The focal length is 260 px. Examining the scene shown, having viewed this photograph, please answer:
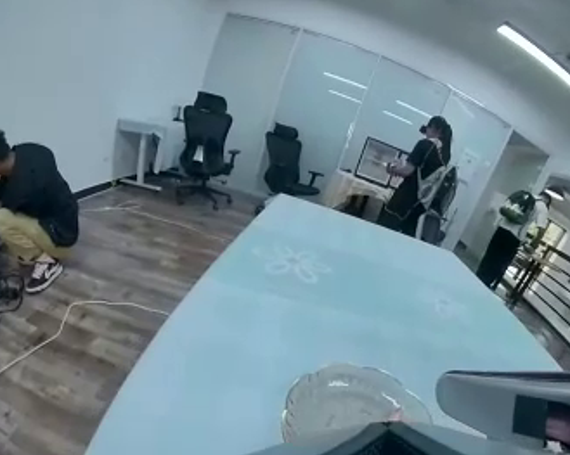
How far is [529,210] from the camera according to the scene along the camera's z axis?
2151 mm

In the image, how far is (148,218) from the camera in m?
2.366

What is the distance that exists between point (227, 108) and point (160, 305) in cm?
288.7

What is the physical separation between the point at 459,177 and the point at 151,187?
12.818 feet

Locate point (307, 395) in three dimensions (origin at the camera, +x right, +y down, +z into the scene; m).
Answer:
(0.013, 0.160, 0.222)

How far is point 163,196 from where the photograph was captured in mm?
2979

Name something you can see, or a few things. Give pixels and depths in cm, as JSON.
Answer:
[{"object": "plate", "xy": [345, 400], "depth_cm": 22.5}]

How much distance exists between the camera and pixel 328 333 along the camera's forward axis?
34.8 cm

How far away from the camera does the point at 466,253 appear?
3.787 meters

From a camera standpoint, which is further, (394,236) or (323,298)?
(394,236)

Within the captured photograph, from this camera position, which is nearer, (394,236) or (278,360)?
(278,360)

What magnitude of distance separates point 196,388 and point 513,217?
3363 millimetres

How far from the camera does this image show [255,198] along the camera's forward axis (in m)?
3.687

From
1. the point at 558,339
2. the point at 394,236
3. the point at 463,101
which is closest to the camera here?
the point at 394,236

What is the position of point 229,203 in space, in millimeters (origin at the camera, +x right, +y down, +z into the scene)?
(-636, -283, 3226)

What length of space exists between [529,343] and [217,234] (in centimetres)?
229.4

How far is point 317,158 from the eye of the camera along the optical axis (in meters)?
3.556

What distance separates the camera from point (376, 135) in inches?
132.23
